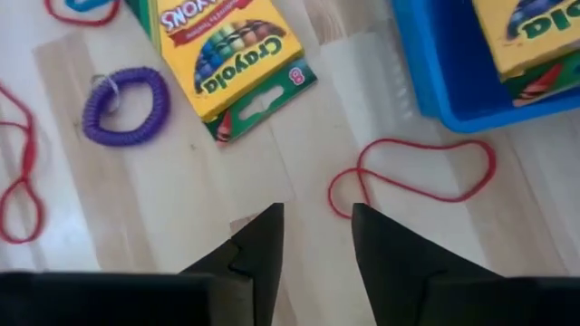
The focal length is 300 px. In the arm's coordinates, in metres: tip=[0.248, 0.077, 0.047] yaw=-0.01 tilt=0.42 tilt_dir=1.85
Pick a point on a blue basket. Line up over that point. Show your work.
Blue basket: at (464, 98)
Where the gripper would land: (321, 201)
Gap right in the picture ≈ 0.078 m
Gap up in the picture ≈ 0.059 m
Picture right, in the arm's axes = (cos(yaw), sin(yaw)) = (cos(-0.01), sin(-0.01)) = (1.000, -0.010)
Picture up, in the arm's axes = (-sin(yaw), cos(yaw)) = (0.010, 1.000)
Move = gap right · picture right + gap up · picture up = 0.078 · (1.000, -0.010) + 0.059 · (0.010, 1.000) = (0.079, 0.058) m
Target = tip + move = (0.248, 0.077) + (0.079, 0.058) = (0.327, 0.135) m
Length of the move = √(0.079² + 0.058²) = 0.098 m
Lined up before the move (within 0.02 m)? 0.098 ≥ 0.02, so no
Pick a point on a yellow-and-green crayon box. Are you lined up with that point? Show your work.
Yellow-and-green crayon box: at (224, 41)
Where the gripper would land: (321, 201)
Gap right in the picture ≈ -0.055 m
Gap up in the picture ≈ 0.091 m
Picture right, in the arm's axes = (cos(yaw), sin(yaw)) = (cos(-0.01), sin(-0.01)) = (1.000, -0.010)
Picture up, in the arm's axes = (-sin(yaw), cos(yaw)) = (0.010, 1.000)
Move = gap right · picture right + gap up · picture up = -0.055 · (1.000, -0.010) + 0.091 · (0.010, 1.000) = (-0.054, 0.092) m
Target = tip + move = (0.248, 0.077) + (-0.054, 0.092) = (0.194, 0.169) m
Length of the move = √((-0.054)² + 0.092²) = 0.107 m
Lined up (within 0.02 m)? 0.107 ≥ 0.02, so no
